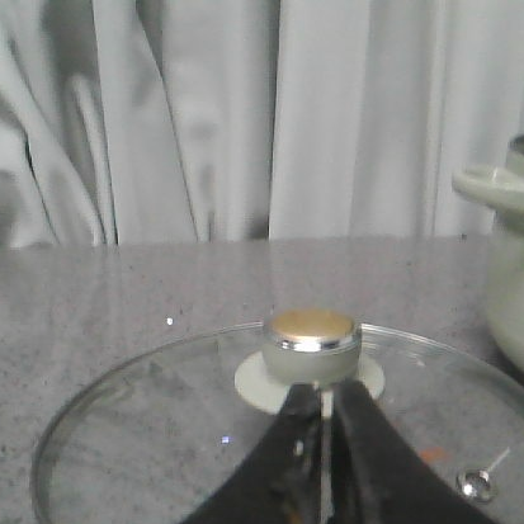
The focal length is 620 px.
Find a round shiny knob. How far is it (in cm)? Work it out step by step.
Position in the image: (312, 345)
Endpoints: (263, 346), (360, 346)
Apparent span = 360 − 263 = 97 px
Real span ≈ 4.4 cm
Depth = focal length × real span ÷ apparent span = 620 × 4.4 ÷ 97 = 28.1 cm
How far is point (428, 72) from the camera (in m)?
0.647
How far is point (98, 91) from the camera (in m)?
0.609
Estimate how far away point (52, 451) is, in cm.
29.9
